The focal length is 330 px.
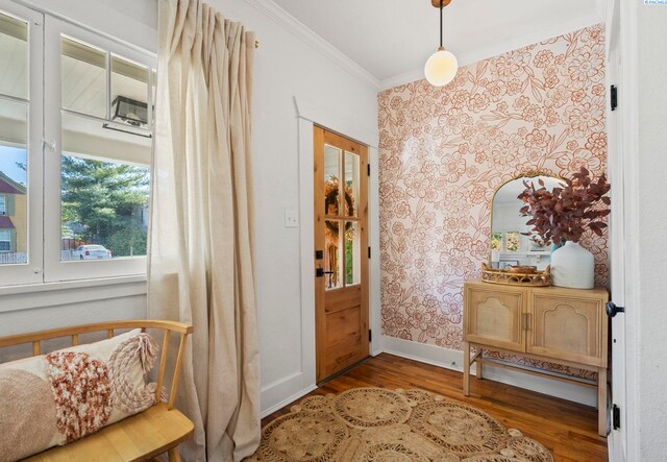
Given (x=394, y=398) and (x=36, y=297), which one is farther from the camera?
(x=394, y=398)

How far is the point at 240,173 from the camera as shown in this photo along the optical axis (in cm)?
184

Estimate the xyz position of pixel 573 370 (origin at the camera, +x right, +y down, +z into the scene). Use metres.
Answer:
(1.73, 1.01, 2.36)

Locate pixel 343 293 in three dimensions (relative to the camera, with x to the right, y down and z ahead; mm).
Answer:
(88, 555, 2902)

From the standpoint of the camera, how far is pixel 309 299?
2508mm

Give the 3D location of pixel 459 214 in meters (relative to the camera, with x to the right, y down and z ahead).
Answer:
(1.10, -0.15, 2.87)

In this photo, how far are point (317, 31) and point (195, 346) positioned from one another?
2.35 metres

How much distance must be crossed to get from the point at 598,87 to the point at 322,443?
2971 mm

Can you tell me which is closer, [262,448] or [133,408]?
[133,408]

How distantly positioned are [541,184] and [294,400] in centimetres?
233

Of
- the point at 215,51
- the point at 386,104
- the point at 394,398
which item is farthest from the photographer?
the point at 386,104

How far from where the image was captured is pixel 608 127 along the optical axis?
204 cm

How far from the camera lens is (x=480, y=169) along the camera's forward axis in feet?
9.07

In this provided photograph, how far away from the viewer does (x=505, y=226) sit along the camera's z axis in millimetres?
2627

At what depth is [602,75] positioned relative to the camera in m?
2.28

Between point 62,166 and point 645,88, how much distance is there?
6.81ft

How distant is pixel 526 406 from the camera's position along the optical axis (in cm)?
227

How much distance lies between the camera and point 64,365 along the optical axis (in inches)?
45.0

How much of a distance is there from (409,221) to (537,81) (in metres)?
1.50

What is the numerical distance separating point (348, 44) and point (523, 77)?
1416 millimetres

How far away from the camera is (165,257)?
1606mm

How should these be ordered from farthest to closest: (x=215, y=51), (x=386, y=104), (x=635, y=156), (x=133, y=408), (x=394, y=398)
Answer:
1. (x=386, y=104)
2. (x=394, y=398)
3. (x=215, y=51)
4. (x=133, y=408)
5. (x=635, y=156)

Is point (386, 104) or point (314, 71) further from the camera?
point (386, 104)
